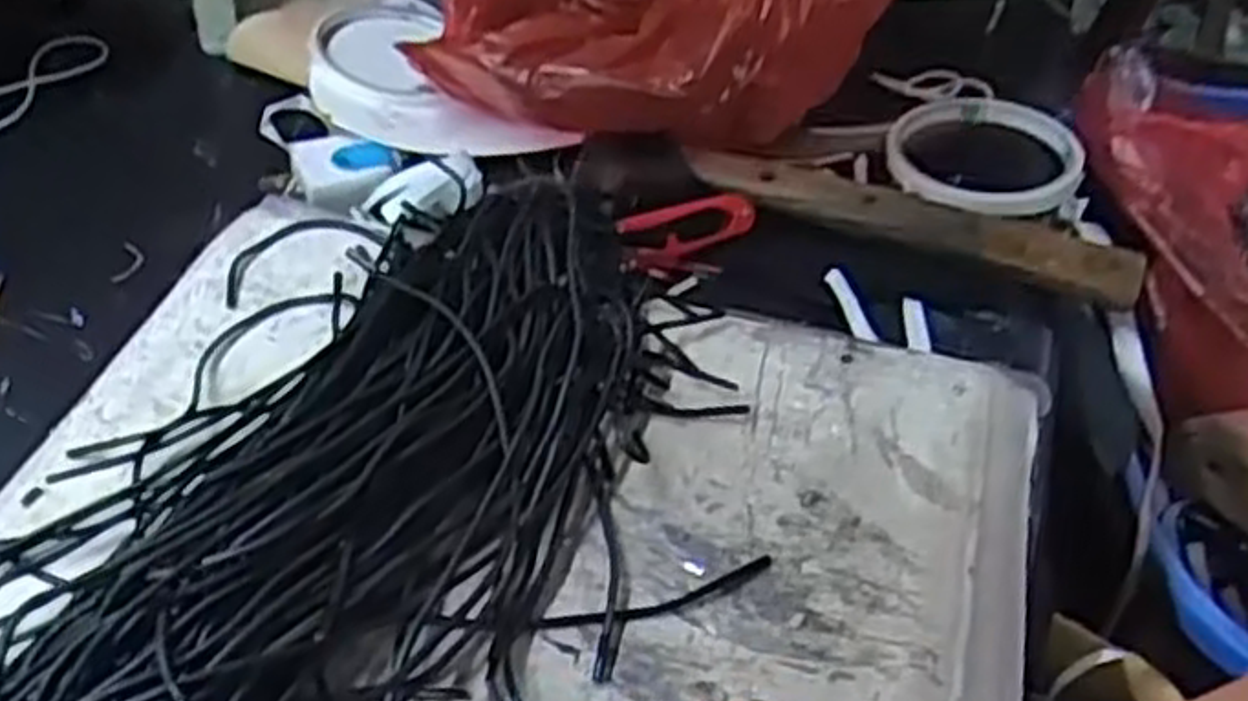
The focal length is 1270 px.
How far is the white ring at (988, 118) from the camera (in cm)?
58.4
